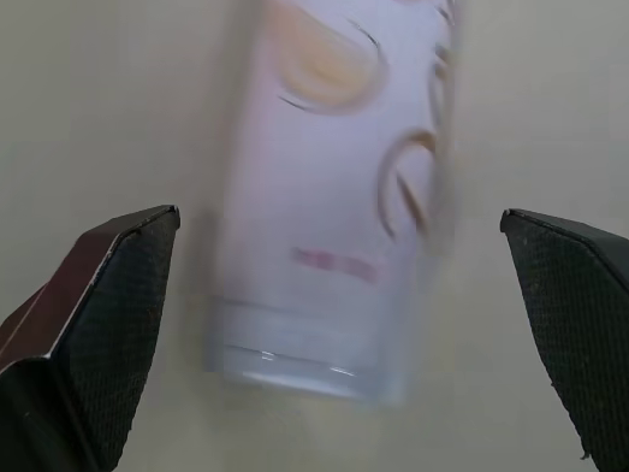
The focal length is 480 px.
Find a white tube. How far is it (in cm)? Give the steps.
Pixel: (328, 198)
Edges: (241, 125), (435, 158)
Apparent span = √((435 − 241)² + (158 − 125)²) = 197 px
Actual span ≈ 4.6 cm
Depth = focal length × actual span / apparent span = 480 × 4.6 / 197 = 11.2 cm
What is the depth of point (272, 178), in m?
0.103
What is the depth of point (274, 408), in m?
0.102
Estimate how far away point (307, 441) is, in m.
0.101
